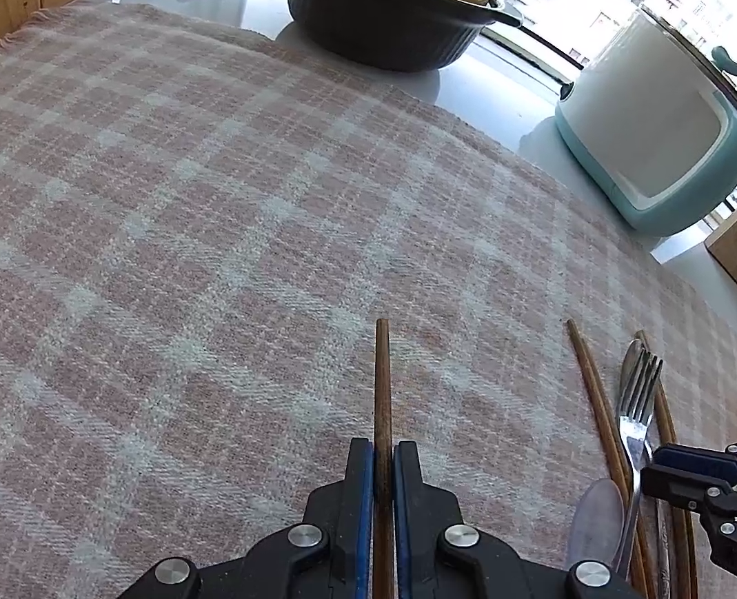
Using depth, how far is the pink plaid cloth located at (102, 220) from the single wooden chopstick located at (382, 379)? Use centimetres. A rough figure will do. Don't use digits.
thirteen centimetres
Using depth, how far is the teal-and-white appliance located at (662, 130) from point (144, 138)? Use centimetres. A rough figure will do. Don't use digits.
thirty-three centimetres
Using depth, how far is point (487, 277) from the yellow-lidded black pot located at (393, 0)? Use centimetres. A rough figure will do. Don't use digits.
nineteen centimetres
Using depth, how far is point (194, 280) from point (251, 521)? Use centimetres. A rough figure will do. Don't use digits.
nine centimetres
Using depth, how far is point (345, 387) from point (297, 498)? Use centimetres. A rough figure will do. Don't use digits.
four centimetres
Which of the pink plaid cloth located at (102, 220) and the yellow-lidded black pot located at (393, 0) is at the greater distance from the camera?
the yellow-lidded black pot
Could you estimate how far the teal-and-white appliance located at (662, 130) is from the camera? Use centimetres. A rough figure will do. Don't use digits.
twenty-four centimetres
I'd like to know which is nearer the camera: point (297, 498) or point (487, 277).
point (297, 498)
